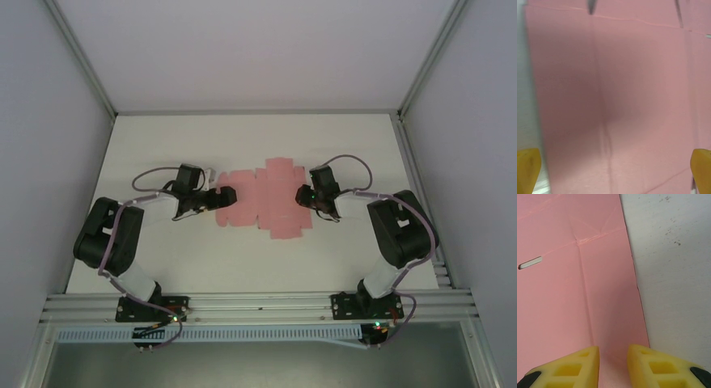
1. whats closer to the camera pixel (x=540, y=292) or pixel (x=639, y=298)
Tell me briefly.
The closer one is pixel (x=639, y=298).
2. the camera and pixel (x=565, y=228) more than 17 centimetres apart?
No.
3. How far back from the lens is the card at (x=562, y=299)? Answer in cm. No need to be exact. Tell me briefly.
Approximately 11 centimetres.
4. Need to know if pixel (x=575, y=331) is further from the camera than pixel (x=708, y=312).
Yes.
